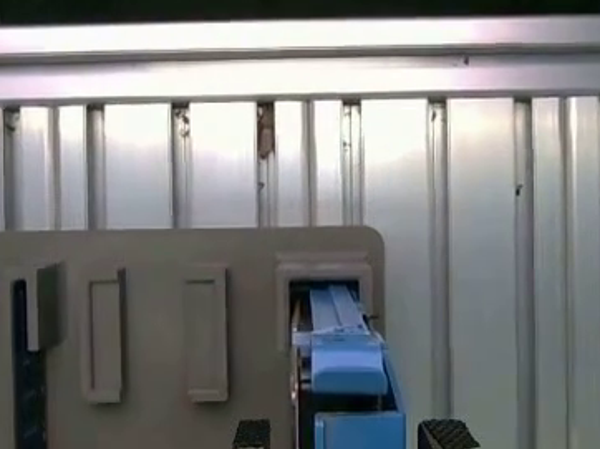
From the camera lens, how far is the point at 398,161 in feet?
1.01

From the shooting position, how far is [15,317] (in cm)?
27.7

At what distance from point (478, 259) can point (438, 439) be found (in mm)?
174

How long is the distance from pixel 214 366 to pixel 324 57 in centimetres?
15.0

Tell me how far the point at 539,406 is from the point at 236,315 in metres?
0.15

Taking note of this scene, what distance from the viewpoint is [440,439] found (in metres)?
0.14

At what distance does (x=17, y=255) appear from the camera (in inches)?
11.90

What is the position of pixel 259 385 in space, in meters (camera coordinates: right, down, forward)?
(-0.018, 0.072, 0.301)

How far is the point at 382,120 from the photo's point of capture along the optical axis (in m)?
0.31

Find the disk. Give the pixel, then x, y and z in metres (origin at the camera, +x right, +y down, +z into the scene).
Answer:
[352, 365], at (0.012, 0.031, 0.146)

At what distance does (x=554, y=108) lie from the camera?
0.996 ft

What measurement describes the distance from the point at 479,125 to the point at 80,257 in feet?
0.64

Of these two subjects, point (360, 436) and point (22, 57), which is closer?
point (360, 436)

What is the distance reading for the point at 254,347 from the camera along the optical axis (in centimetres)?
30.0

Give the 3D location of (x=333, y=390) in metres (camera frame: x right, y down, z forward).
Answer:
(0.007, 0.036, 0.146)

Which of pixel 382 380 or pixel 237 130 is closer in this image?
pixel 382 380

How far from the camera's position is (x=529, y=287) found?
31.0 cm
